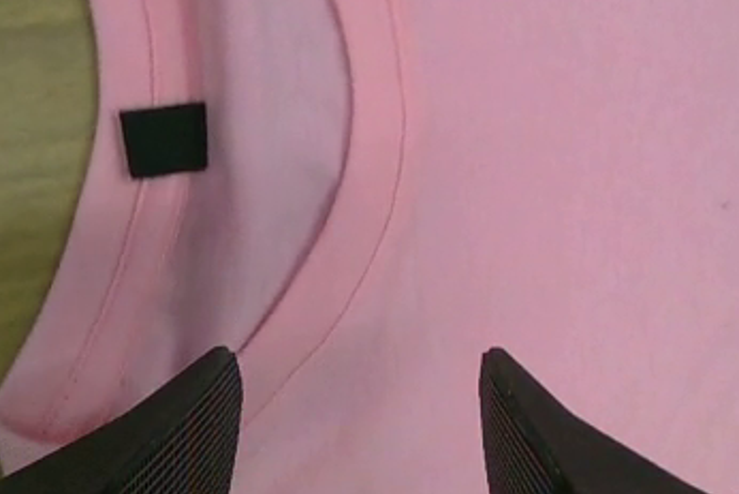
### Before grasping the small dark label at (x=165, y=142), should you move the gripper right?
no

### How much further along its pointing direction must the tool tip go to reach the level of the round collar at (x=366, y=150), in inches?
Roughly 3.0 inches.

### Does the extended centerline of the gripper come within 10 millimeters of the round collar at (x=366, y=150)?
no

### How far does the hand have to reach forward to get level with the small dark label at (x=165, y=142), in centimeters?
6.0 centimeters forward.

